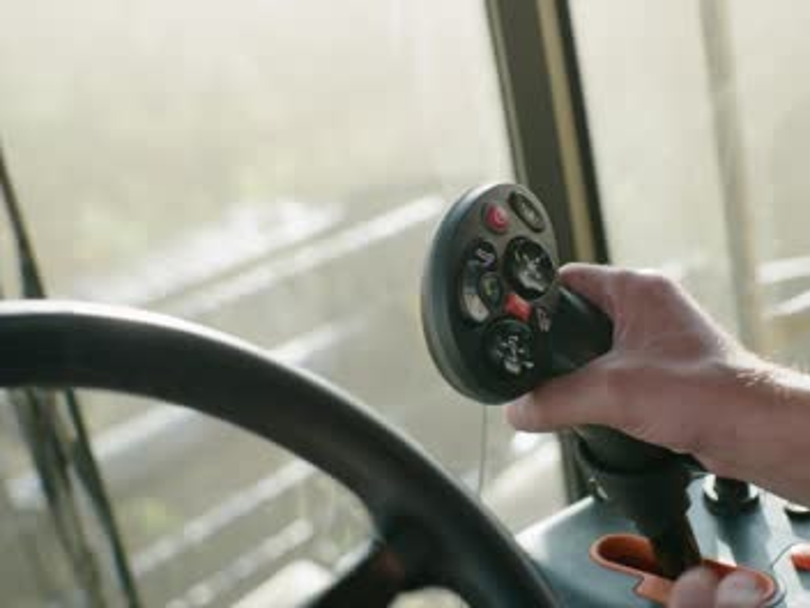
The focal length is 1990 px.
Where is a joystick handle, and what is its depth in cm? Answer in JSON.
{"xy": [622, 452], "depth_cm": 113.8}
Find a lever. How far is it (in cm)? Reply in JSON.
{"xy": [541, 342], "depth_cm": 112.6}
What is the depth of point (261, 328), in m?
1.533
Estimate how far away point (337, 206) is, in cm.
154.7
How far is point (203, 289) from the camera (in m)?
1.508
